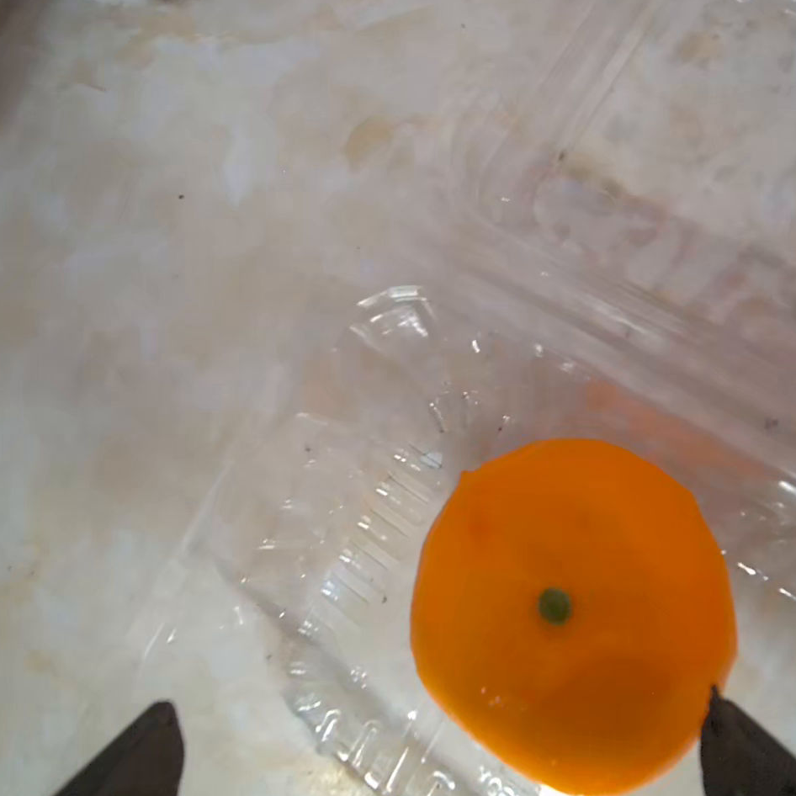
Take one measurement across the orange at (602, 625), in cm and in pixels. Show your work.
True size ~ 6.7 cm
Edges: (426, 541), (722, 683)
Size in the image = sqrt((722 - 426)**2 + (683 - 541)**2) = 328 px
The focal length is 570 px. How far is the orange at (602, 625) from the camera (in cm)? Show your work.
Depth = focal length * true size / size in the image = 570 * 6.7 / 328 = 11.6 cm
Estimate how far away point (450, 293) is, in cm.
19.2
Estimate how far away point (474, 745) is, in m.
0.171
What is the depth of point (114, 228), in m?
0.232
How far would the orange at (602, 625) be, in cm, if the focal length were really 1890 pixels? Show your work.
Depth = focal length * true size / size in the image = 1890 * 6.7 / 328 = 38.6 cm
